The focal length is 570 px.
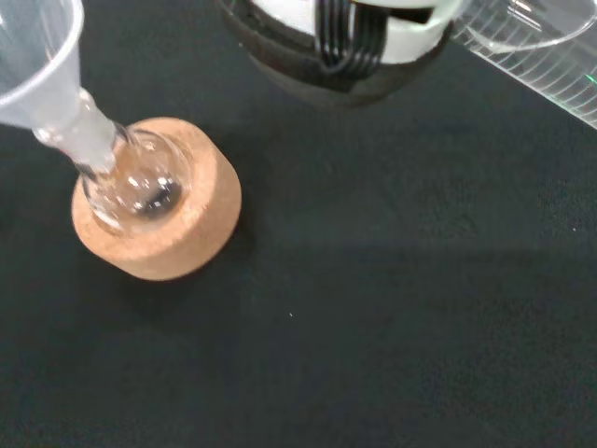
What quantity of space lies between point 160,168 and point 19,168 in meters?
0.137

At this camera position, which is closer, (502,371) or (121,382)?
(502,371)

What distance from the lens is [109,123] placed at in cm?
24.1

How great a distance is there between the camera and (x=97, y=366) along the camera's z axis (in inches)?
10.97

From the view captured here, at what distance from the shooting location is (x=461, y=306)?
24.0cm

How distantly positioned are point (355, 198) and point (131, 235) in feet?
0.353

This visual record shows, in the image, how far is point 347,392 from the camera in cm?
23.9

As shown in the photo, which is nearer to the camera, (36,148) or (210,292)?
(210,292)

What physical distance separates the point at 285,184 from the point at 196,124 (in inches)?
2.85

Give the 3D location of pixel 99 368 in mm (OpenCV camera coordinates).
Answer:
(-98, 70, 278)

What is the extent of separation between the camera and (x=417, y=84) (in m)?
0.292

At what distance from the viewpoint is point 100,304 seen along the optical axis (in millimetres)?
293

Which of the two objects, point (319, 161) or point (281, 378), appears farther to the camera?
point (319, 161)

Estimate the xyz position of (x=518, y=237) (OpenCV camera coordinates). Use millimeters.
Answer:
(93, 5, 245)

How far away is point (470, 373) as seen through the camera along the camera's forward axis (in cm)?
22.8

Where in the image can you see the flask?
(135, 187)

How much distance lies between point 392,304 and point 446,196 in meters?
0.057

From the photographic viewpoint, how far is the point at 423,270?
251 mm

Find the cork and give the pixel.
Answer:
[178, 234]
